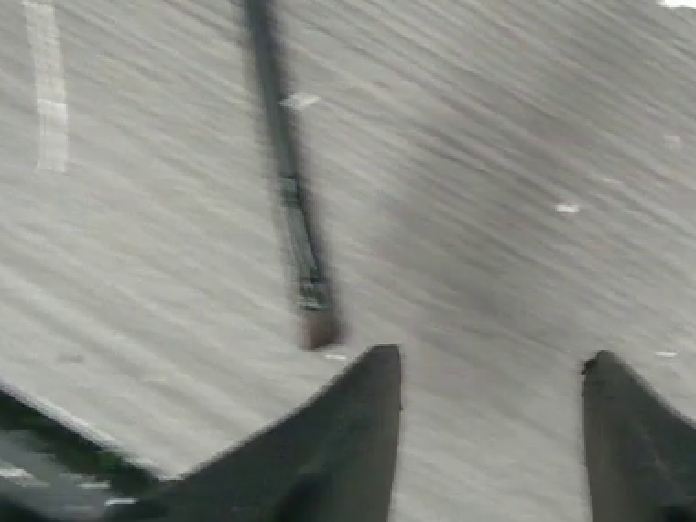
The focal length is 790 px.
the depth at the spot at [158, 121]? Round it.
Around 23cm.
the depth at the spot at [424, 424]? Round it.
Around 23cm.
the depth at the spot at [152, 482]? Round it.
Around 25cm.
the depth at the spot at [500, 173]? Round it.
Around 21cm.
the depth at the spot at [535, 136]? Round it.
Around 21cm.
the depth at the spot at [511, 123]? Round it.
Around 21cm.
